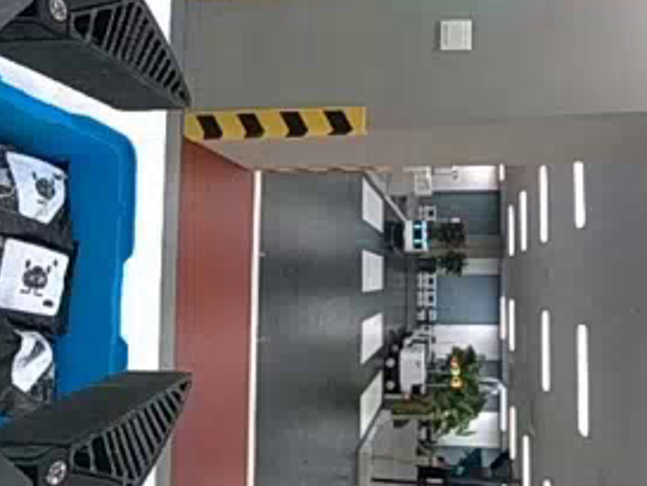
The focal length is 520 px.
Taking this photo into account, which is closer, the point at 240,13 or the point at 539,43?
the point at 539,43

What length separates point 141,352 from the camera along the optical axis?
0.68 m

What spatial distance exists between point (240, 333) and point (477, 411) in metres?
5.75

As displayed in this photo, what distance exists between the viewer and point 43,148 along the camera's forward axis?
0.50 m

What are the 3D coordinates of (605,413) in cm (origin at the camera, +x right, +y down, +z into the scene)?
(256.3, 155.7, 445.0)

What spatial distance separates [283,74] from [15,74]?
1.77 m

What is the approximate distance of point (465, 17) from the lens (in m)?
1.99

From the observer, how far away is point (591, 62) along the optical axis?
1.86 meters

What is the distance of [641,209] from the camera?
3.79 m

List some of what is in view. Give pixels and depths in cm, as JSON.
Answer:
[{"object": "packets", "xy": [31, 278], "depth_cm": 46.2}]

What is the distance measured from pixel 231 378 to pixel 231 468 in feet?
1.55

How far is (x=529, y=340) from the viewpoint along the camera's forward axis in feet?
22.83

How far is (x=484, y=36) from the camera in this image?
196.9 centimetres

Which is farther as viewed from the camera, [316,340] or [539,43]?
[316,340]

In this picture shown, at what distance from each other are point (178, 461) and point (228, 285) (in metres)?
0.89

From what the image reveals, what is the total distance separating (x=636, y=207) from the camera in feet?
12.76

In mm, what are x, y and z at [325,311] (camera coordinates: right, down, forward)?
(31, 599, 4518)
